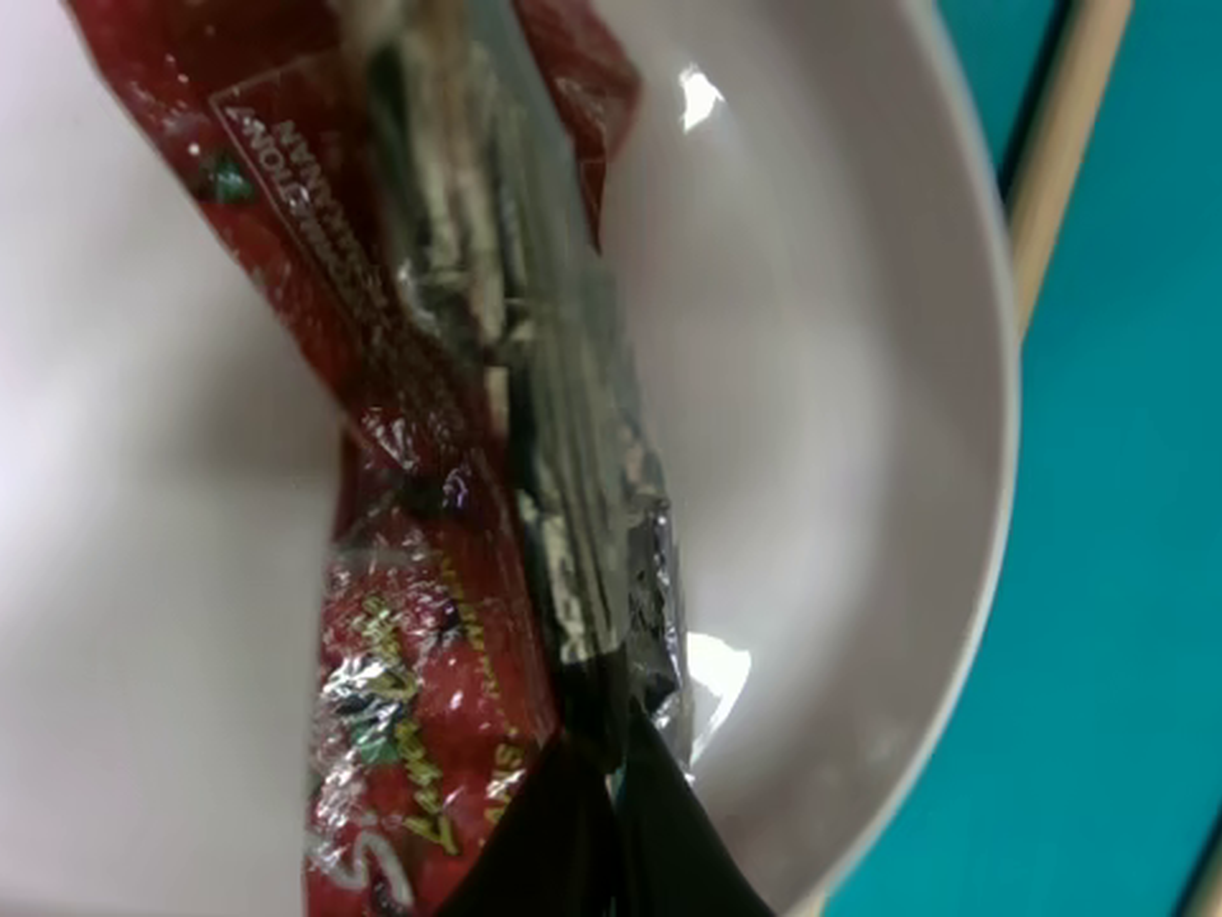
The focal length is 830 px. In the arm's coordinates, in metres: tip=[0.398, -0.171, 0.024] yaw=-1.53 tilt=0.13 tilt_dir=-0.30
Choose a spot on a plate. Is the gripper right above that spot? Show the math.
Plate: pixel (64, 419)
Where the gripper would land: (594, 644)
Offset right in the picture ~ -0.066 m
Offset up in the picture ~ 0.034 m
Picture right, in the arm's axes = (cos(yaw), sin(yaw)) = (cos(-1.53), sin(-1.53)) = (0.041, -0.999)
Picture up, in the arm's axes = (-sin(yaw), cos(yaw)) = (0.999, 0.041)
Move = offset right * picture right + offset up * picture up = -0.066 * (0.041, -0.999) + 0.034 * (0.999, 0.041) = (0.031, 0.067) m
Target = tip + move = (0.398, -0.171) + (0.031, 0.067) = (0.429, -0.104) m
Length of the move = sqrt(0.031**2 + 0.067**2) = 0.074 m
Lined up (within 0.02 m)? 0.074 >= 0.02, so no
